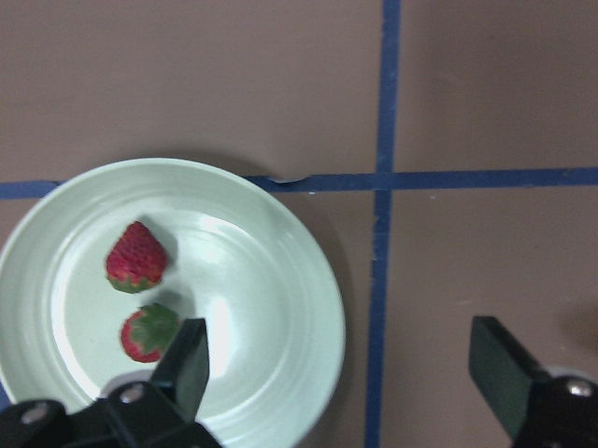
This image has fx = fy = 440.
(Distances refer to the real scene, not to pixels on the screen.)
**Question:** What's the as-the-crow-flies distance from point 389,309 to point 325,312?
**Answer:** 4.0 centimetres.

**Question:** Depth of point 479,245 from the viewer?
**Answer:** 24.9 centimetres.

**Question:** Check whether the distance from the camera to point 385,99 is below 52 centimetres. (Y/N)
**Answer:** Y.

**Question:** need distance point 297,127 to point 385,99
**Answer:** 5.0 centimetres.

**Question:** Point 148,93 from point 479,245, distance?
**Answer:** 20.3 centimetres.

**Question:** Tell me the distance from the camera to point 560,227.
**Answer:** 24.5 centimetres.

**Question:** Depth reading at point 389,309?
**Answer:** 25.8 centimetres.

